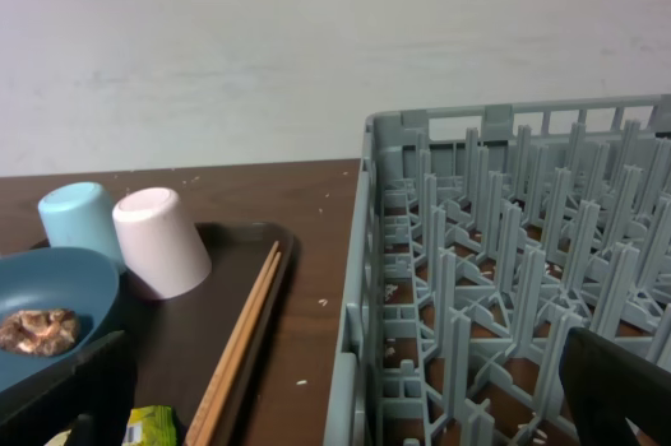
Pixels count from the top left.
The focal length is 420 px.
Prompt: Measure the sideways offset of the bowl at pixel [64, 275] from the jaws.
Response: 25.8 centimeters to the left, roughly.

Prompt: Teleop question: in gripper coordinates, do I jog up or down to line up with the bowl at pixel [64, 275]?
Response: For pointing at the bowl at pixel [64, 275], the required vertical shift in gripper coordinates is down.

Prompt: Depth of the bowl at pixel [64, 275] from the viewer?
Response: The bowl at pixel [64, 275] sits about 36.8 centimeters away.

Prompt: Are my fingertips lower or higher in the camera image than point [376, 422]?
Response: The fingertips are higher in the camera image.

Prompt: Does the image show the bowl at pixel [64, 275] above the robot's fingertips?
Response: Yes.

